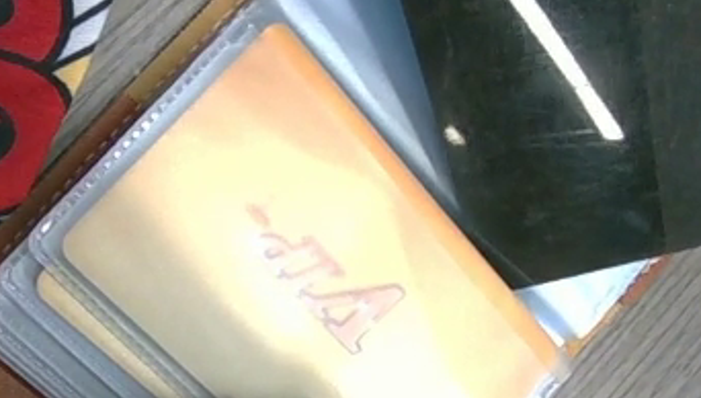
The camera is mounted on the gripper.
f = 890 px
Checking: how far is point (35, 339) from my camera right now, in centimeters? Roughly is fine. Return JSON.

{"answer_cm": 13}

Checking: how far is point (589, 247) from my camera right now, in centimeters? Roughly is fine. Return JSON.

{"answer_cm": 16}

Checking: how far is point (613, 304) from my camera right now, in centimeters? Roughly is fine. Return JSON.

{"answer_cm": 19}

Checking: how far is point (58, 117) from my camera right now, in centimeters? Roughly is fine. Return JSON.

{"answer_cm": 14}

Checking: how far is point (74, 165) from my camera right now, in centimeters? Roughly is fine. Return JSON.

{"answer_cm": 15}

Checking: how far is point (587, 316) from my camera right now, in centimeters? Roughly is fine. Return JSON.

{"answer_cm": 18}

